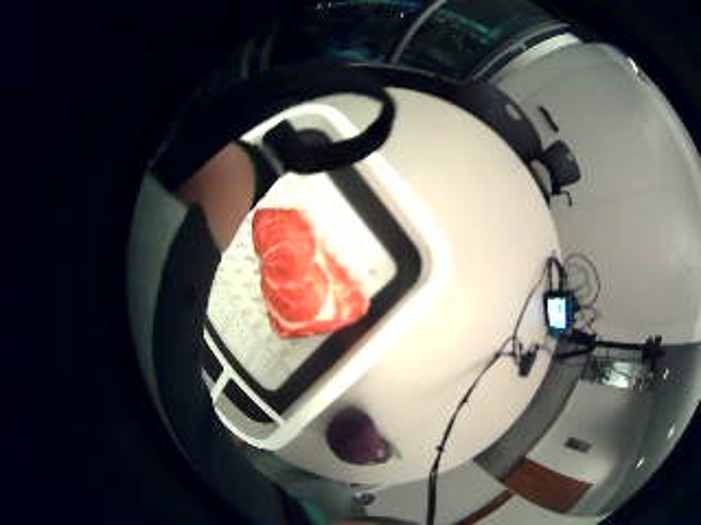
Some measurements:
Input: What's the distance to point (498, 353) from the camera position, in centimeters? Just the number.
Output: 37.8
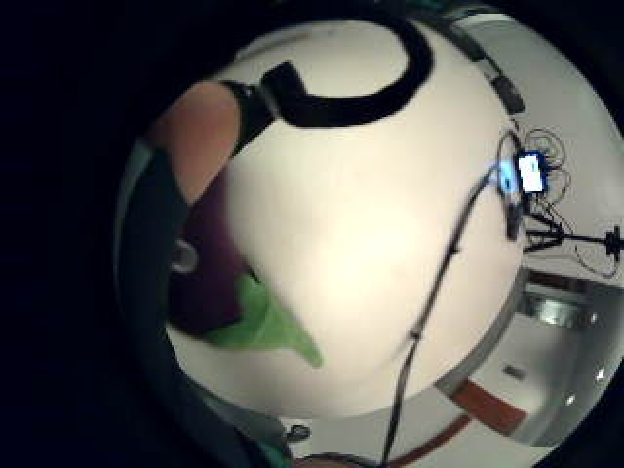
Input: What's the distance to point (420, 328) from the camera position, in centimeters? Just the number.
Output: 20.2
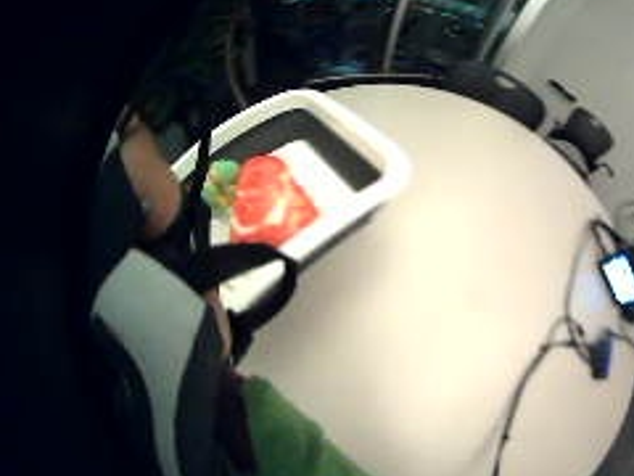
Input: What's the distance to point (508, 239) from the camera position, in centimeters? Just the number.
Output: 26.1
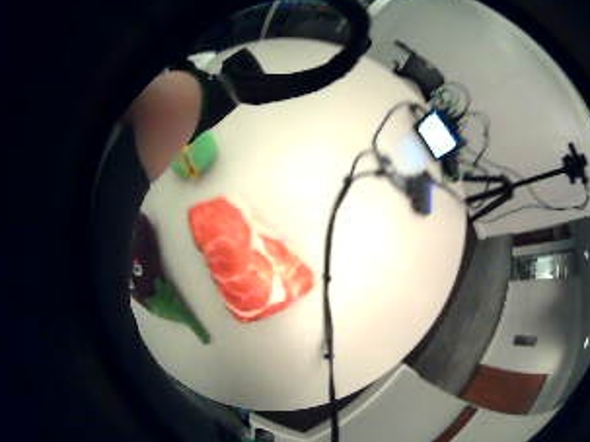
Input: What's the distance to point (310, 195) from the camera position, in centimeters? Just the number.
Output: 23.6
